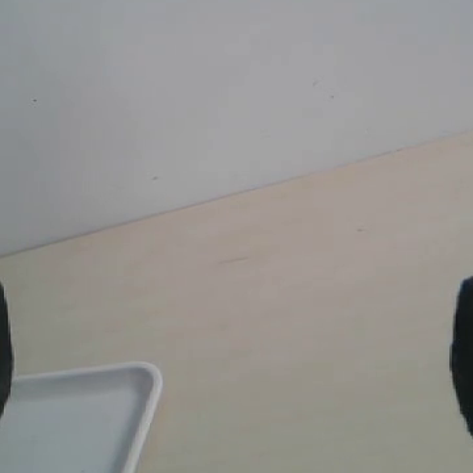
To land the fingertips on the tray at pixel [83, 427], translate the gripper 3.8 inches to the left, 10.4 inches down and 9.9 inches forward.
